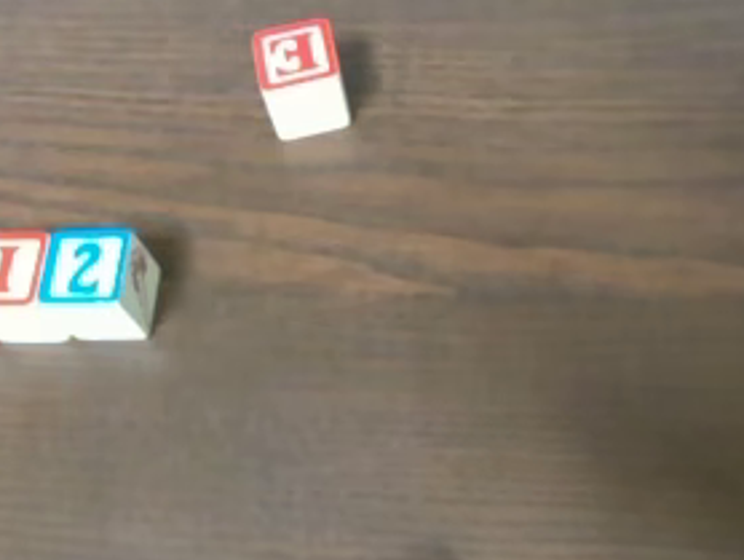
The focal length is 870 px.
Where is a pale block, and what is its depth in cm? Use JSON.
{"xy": [1, 304], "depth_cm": 29.6}
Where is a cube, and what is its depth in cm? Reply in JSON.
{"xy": [298, 65], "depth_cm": 32.4}
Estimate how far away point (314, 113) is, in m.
0.337
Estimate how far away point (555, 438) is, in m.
0.292
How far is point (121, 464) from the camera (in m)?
0.303
